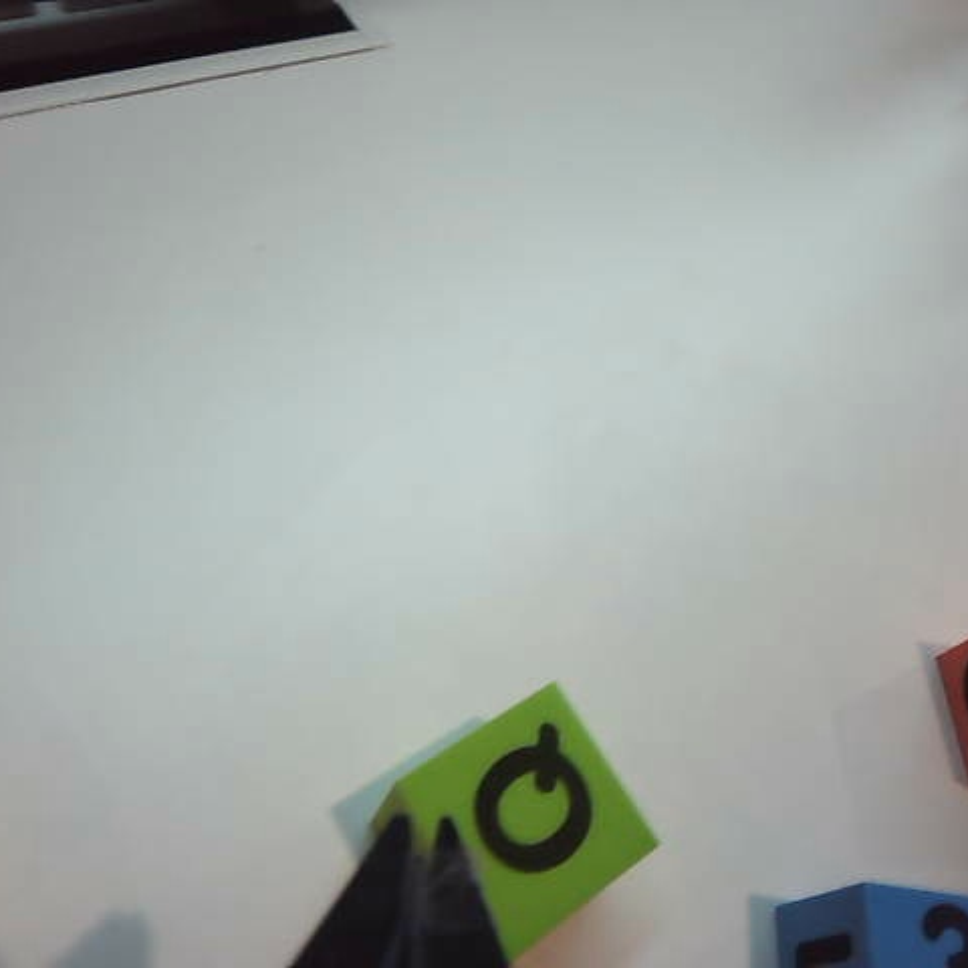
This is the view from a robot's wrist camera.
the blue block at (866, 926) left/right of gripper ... right
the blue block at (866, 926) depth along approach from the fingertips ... 92 millimetres
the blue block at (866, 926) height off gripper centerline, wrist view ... 140 millimetres down
